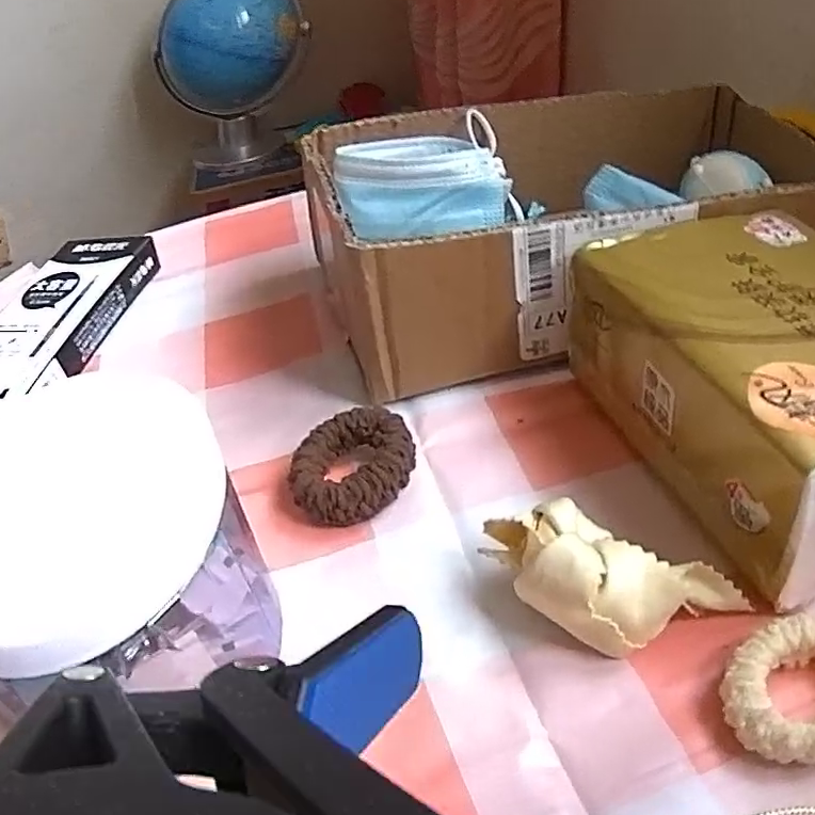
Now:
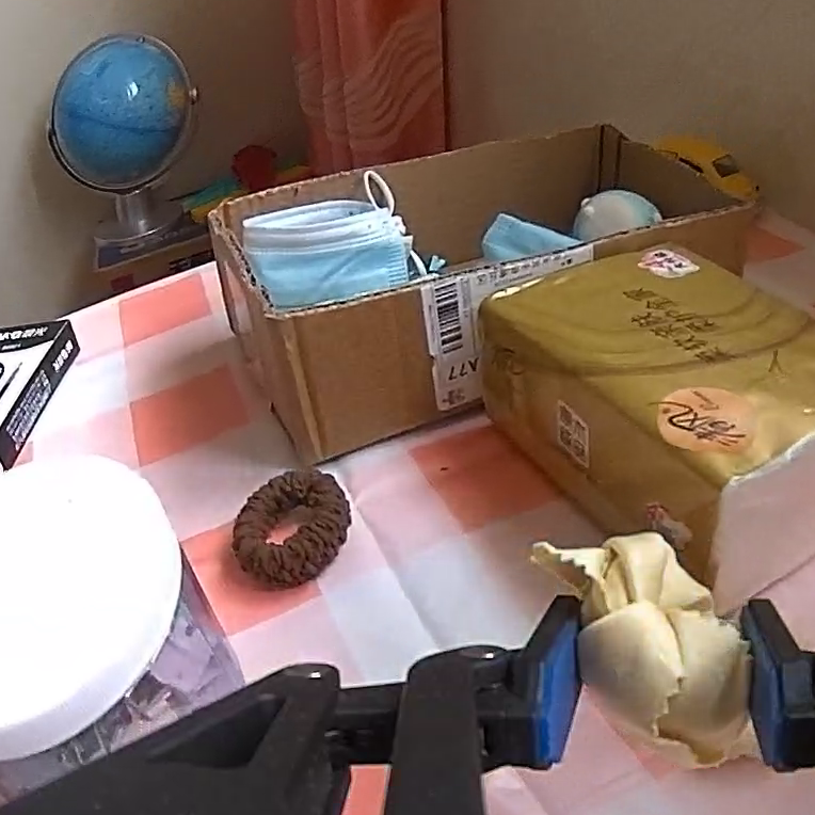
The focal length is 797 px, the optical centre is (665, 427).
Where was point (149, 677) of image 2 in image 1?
[179, 606]
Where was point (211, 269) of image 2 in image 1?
[302, 196]
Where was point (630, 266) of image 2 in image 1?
[735, 229]
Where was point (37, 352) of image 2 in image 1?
[115, 266]
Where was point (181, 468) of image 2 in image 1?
[248, 394]
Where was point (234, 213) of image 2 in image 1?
[327, 141]
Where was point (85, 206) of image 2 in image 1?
[187, 128]
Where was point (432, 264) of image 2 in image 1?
[531, 210]
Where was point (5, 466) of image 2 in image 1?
[68, 376]
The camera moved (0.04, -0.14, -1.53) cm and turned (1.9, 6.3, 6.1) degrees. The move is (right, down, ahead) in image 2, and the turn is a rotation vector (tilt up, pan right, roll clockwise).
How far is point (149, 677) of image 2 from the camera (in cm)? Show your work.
Same point in image 1: (179, 606)
Lens distortion: too large to triangulate
Estimated depth ≈ 15.7 cm
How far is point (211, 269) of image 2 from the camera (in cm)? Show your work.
Same point in image 1: (302, 196)
Lens distortion: too large to triangulate
Estimated depth ≈ 42.3 cm
